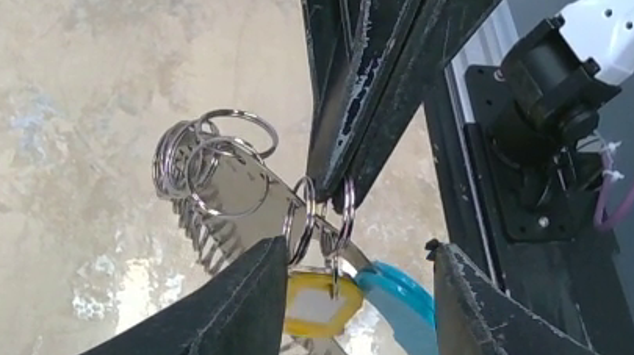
The yellow key, left or right of the fingertips, and how much in cm? Use a full sentence.
Measured sideways from the fingers, the position of the yellow key is 1.3 cm to the left.

Along the viewing direction, how far away is the yellow key in cm? Use a full sentence.
The yellow key appears at a camera distance of 17.1 cm.

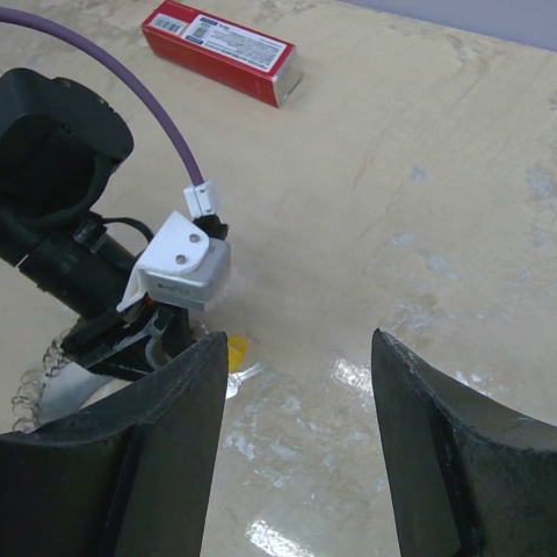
The red rectangular box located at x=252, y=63, left or right of the fingertips, and how much in cm? Use a full sentence.
Measured sideways from the fingers, the position of the red rectangular box is 5.0 cm to the left.

Along the viewing direction, how far away is the red rectangular box in cm? Use a full sentence.
The red rectangular box appears at a camera distance of 46.3 cm.

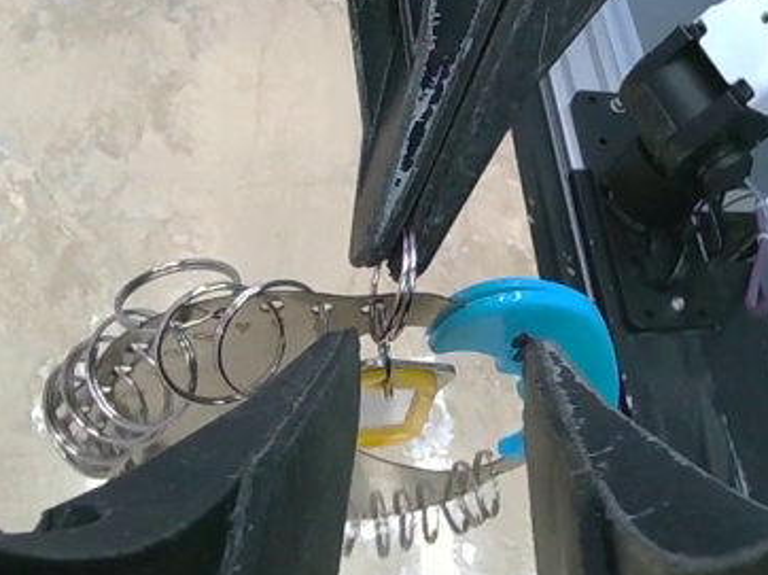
The yellow key, left or right of the fingertips, and how much in cm? Use a full sentence.
Measured sideways from the fingers, the position of the yellow key is 0.6 cm to the left.

Along the viewing direction, how far away is the yellow key in cm? Use a full sentence.
The yellow key appears at a camera distance of 16.9 cm.

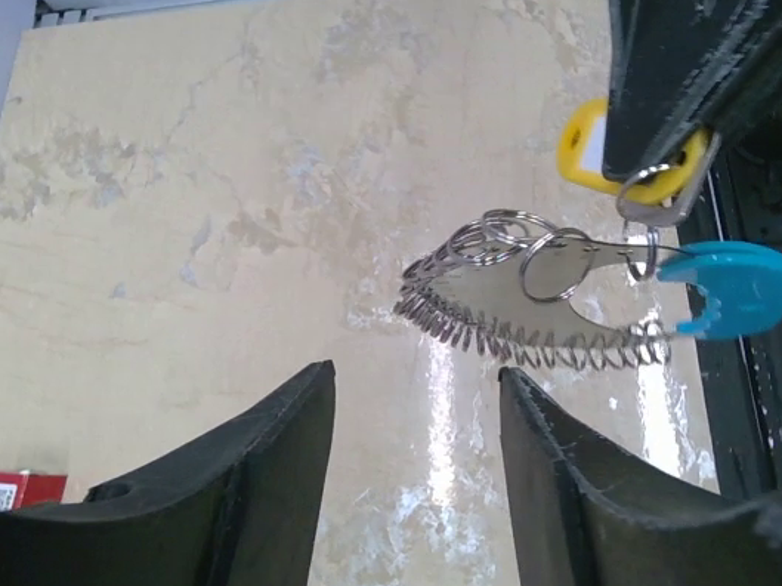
The blue segment, left or right of the fingertips, and how much in cm? Use a full sentence.
Measured sideways from the fingers, the position of the blue segment is 9.0 cm to the right.

Along the viewing direction, how far away is the blue segment in cm? Use a full sentence.
The blue segment appears at a camera distance of 14.9 cm.

